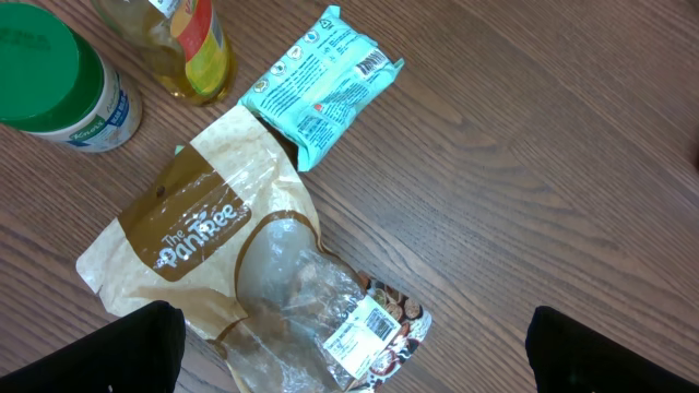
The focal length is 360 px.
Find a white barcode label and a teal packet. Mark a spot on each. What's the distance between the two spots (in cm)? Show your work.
White barcode label: pixel (366, 328), depth: about 25.4 cm
Teal packet: pixel (322, 82), depth: about 27.4 cm
Gap in the image plane: about 18.6 cm
Depth gap = 27.4 - 25.4 = 2.0 cm
Total distance = sqrt(gap in the image plane^2 + depth gap^2) = sqrt(18.6^2 + 2.0^2) = 18.7 cm
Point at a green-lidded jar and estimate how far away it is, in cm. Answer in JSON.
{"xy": [55, 76], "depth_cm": 19.0}
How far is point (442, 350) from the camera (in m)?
0.292
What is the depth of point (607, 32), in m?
0.345
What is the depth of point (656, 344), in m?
0.320
